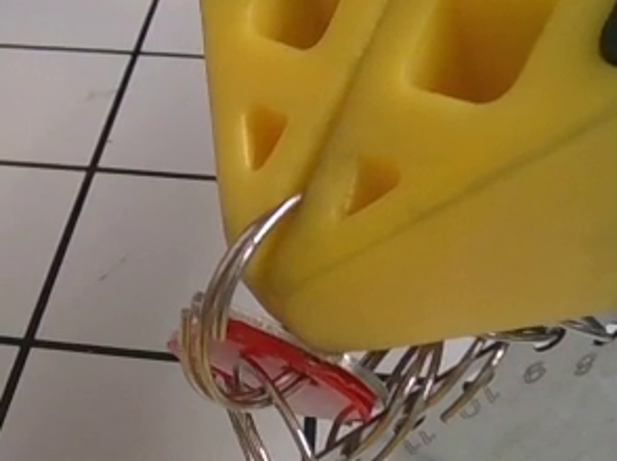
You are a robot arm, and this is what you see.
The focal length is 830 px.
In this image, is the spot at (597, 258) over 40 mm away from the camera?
Yes.
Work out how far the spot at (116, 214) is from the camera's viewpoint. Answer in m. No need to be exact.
Its depth is about 0.34 m.
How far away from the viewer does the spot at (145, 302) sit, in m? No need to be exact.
Looks like 0.30 m.
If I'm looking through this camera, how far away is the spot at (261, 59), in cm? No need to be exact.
8 cm from the camera.
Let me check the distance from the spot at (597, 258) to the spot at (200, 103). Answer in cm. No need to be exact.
Somewhere around 34 cm.
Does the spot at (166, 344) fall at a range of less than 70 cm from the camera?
Yes.
